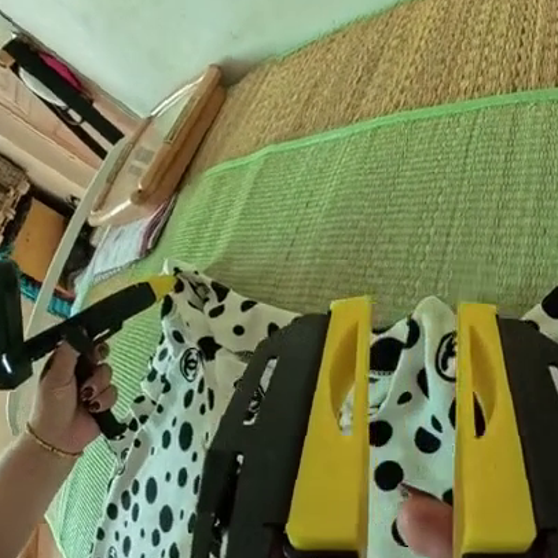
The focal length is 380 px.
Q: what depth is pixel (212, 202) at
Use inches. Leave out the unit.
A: 21.1
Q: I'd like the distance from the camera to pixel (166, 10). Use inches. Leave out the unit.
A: 25.6
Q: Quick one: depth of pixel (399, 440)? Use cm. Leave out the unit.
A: 19.2
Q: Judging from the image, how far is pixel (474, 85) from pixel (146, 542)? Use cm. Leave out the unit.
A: 54.9
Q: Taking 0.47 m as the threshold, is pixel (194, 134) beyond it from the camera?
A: Yep
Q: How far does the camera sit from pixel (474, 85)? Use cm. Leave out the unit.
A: 28.1
